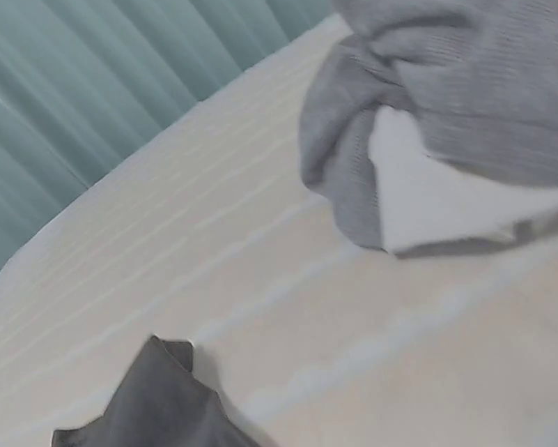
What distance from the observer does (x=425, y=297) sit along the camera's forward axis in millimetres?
178

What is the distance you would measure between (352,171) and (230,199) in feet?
0.593

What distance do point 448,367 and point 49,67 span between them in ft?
4.853

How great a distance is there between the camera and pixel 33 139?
1242mm

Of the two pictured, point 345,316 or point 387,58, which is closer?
point 345,316

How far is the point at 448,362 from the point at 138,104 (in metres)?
1.361

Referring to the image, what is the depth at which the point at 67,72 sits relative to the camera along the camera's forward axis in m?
1.163

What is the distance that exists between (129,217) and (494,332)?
1.768 feet

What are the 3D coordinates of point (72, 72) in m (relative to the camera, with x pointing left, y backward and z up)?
(0.710, -1.167, 0.590)

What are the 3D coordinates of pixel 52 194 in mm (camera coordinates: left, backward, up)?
(947, -1364, 166)

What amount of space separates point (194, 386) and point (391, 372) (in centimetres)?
9.9

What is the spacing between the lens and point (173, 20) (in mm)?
1170

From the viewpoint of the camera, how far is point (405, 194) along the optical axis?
0.637ft

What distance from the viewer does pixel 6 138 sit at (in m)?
1.214

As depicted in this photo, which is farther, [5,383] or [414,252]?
[5,383]

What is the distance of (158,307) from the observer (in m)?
0.295

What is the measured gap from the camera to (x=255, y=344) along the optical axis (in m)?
0.206

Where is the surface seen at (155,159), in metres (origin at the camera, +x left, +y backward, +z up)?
(0.276, -0.812, 0.156)

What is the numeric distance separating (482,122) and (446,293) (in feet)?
0.260

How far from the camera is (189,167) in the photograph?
581 mm

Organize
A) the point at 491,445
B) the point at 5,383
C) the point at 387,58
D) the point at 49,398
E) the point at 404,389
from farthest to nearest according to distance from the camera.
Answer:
the point at 5,383, the point at 49,398, the point at 387,58, the point at 404,389, the point at 491,445

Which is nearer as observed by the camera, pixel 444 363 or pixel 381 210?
pixel 444 363

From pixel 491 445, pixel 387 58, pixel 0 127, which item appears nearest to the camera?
pixel 491 445
